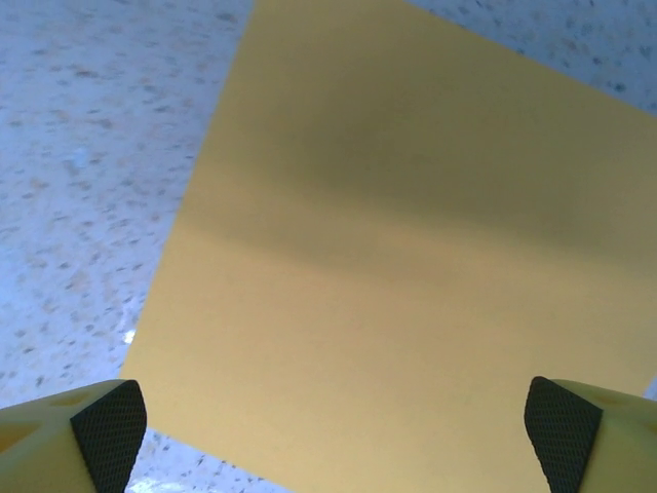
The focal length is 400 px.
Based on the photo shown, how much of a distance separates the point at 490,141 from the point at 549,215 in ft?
0.112

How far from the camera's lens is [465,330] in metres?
0.152

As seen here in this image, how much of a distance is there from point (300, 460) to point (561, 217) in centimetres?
14.0

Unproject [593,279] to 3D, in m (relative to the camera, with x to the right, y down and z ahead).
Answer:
(0.096, 0.011, 0.145)

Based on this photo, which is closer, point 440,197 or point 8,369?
point 440,197

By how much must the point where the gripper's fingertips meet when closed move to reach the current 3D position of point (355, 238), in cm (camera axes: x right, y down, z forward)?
(0.8, -3.9, 5.6)

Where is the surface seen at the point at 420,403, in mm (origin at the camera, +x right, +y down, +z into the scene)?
(36, 61, 159)

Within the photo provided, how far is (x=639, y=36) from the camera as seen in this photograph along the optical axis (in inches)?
5.10

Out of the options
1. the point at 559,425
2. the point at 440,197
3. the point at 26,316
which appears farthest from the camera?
the point at 26,316

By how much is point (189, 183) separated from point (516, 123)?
11.8cm

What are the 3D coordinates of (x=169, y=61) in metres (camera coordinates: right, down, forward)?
(-0.057, -0.067, 0.141)

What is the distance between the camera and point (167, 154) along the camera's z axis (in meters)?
0.147

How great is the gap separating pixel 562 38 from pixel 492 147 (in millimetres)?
40

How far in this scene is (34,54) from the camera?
0.144 metres

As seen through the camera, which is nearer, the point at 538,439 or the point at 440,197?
the point at 538,439

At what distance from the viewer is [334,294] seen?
15.3 cm

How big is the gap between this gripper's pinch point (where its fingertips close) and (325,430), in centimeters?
8.1

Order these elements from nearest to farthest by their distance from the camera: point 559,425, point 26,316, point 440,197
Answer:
point 559,425
point 440,197
point 26,316

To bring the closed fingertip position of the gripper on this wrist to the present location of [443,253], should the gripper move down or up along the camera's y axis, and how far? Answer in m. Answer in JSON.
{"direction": "up", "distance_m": 0.034}

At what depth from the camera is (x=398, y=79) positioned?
137 mm

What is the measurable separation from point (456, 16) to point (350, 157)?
0.188ft

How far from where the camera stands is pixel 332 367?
159 mm

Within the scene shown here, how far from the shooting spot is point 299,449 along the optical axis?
0.167m

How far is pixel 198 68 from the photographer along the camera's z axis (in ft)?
0.462

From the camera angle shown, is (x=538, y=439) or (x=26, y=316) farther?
(x=26, y=316)

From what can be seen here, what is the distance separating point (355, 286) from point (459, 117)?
70 mm

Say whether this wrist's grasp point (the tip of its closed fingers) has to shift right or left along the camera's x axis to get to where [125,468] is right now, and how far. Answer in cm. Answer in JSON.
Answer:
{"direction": "left", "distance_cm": 4.6}
